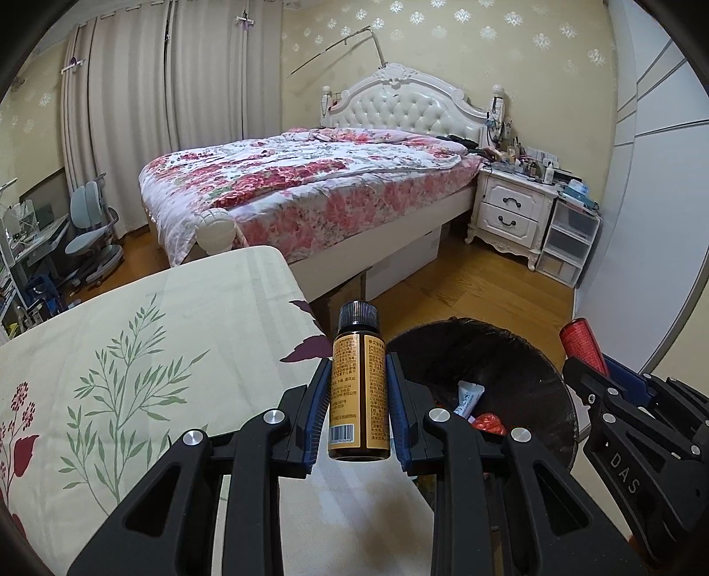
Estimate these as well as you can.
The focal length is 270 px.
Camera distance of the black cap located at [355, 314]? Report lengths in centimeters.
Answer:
12.2 cm
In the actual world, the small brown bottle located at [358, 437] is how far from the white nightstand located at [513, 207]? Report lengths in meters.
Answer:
1.765 m
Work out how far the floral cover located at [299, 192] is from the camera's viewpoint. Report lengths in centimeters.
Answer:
67.8 cm
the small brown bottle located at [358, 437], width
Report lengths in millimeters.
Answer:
22 mm
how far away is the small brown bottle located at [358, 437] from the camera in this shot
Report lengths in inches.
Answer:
3.3 in
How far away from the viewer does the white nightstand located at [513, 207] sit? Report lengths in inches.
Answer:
56.0 in
